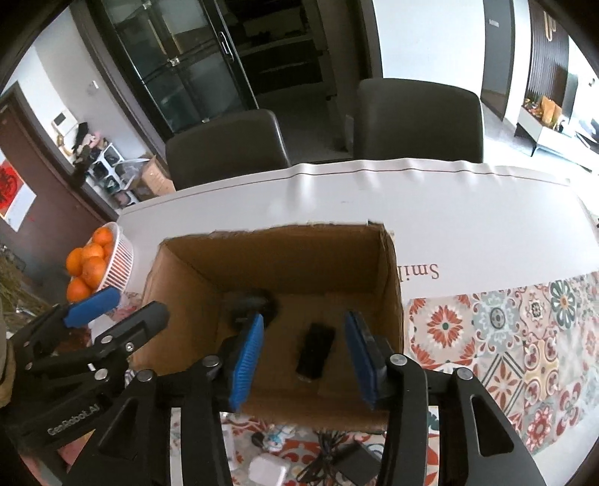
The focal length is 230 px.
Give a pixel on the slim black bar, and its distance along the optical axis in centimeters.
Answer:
(315, 351), 25.4 centimeters

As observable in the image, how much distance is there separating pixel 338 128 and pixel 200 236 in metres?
1.535

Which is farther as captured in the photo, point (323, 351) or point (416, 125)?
point (416, 125)

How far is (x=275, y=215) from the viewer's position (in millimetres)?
417

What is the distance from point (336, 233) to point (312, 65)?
3.060 metres

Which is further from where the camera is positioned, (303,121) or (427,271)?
(303,121)

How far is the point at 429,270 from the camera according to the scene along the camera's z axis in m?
0.299

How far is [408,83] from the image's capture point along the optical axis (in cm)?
42.7

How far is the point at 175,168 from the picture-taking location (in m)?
0.557

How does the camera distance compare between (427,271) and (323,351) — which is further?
(427,271)

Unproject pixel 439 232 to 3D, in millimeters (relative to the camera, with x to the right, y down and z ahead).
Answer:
(219, -40, 324)

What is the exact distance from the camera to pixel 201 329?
0.277m

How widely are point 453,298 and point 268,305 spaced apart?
0.259 meters

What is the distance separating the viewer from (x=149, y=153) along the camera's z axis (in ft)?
4.302

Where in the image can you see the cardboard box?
(389, 299)

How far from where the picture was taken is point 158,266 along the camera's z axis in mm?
216

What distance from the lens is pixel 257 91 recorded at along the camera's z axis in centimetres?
248.1

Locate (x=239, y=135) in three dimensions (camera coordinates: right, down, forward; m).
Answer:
(-0.151, -0.290, 0.477)

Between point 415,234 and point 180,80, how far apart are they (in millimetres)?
1536
